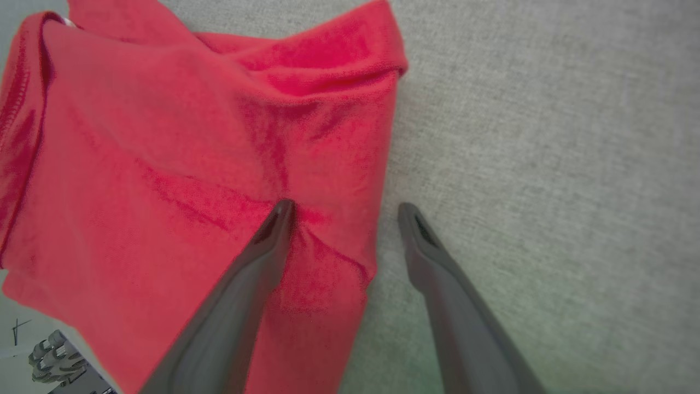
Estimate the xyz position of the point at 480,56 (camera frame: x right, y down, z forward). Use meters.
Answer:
(0.049, -0.051, 0.097)

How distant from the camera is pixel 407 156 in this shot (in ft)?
0.32

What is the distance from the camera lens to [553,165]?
86mm

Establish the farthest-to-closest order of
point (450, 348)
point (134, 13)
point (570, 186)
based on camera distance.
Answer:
point (134, 13)
point (570, 186)
point (450, 348)

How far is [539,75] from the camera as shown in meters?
0.09

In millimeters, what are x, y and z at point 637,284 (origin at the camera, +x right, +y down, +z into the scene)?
(87, 27, 75)

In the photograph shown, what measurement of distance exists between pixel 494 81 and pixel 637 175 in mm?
54

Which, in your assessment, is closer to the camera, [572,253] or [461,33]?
[572,253]

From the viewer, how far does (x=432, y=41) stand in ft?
0.34

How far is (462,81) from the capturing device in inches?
3.81

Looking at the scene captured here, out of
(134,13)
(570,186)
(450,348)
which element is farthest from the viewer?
(134,13)

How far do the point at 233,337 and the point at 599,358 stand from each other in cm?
10.3

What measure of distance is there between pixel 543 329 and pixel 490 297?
17 mm

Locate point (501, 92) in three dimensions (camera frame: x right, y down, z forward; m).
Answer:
(0.054, -0.036, 0.093)

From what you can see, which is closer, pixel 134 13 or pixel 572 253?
pixel 572 253

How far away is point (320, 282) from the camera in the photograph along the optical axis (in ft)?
0.33

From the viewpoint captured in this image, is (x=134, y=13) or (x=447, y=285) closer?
(x=447, y=285)

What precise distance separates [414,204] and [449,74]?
1.98 inches

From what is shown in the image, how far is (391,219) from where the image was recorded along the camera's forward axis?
0.10 m

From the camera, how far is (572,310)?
0.257 feet

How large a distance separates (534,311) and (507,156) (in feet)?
0.16

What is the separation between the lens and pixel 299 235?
0.10m

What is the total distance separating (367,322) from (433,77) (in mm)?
92
